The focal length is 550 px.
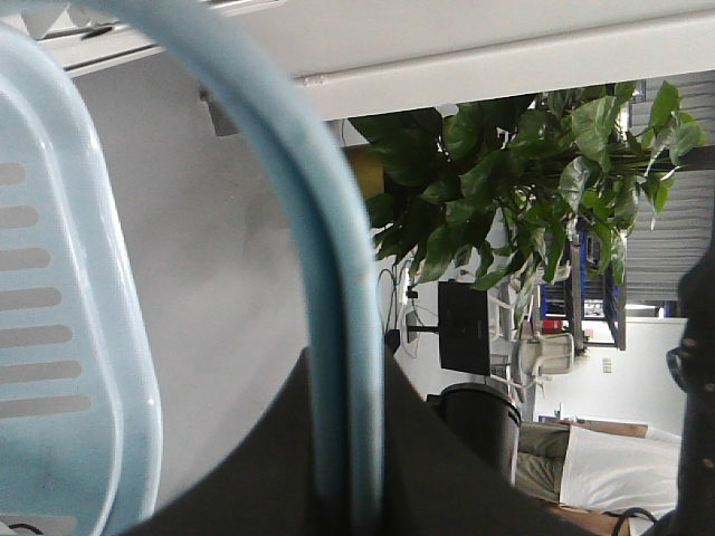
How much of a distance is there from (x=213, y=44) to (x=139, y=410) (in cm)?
22.2

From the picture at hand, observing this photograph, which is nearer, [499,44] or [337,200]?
[337,200]

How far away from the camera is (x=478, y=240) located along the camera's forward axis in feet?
6.05

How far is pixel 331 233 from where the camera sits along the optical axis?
7.5 centimetres

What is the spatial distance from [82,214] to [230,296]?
4.875 feet

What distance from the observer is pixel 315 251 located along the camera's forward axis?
0.08m

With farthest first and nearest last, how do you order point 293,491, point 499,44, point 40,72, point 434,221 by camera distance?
point 434,221 → point 499,44 → point 40,72 → point 293,491

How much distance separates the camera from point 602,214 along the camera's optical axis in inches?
66.67

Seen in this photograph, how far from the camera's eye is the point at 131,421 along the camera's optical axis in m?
0.25

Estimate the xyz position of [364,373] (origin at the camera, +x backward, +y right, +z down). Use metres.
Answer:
(-0.080, 0.003, 0.019)

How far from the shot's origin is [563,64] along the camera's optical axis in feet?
3.77

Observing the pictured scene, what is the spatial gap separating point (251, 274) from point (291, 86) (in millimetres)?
1762

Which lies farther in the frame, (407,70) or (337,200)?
(407,70)

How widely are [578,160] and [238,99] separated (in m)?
1.48

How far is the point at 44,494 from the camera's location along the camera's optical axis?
243 mm

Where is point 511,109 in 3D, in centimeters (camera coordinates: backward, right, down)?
(-159.1, 47.2, -39.0)

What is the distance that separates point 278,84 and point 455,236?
1736mm

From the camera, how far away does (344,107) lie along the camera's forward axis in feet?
4.49

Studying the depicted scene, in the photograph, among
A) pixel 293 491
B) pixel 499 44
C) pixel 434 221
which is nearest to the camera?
pixel 293 491

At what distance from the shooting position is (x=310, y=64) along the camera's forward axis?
52.79 inches

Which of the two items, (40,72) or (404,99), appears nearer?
(40,72)

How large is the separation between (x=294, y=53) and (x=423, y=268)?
31.19 inches

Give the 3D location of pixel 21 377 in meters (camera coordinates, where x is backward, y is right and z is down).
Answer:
(-0.249, -0.146, 0.060)
